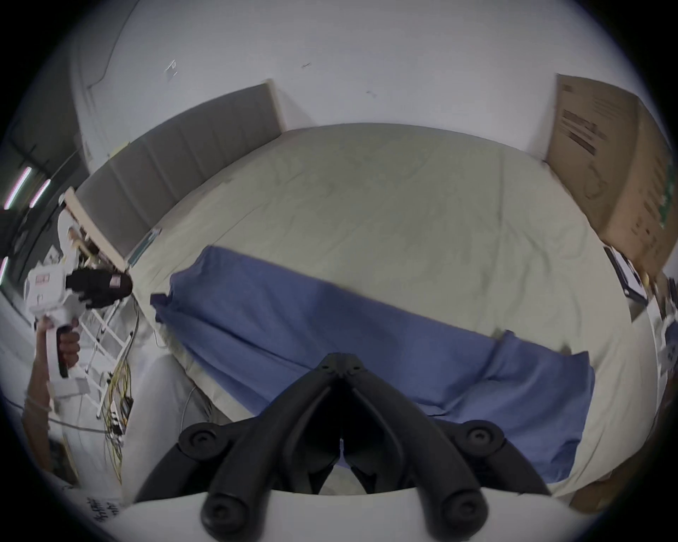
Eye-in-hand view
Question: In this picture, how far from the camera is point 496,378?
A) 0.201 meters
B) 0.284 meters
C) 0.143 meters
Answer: C) 0.143 meters

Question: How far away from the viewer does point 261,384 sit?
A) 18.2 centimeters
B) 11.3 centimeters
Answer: A) 18.2 centimeters

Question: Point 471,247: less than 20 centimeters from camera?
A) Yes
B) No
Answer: B) No

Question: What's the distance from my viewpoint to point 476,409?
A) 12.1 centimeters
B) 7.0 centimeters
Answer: A) 12.1 centimeters

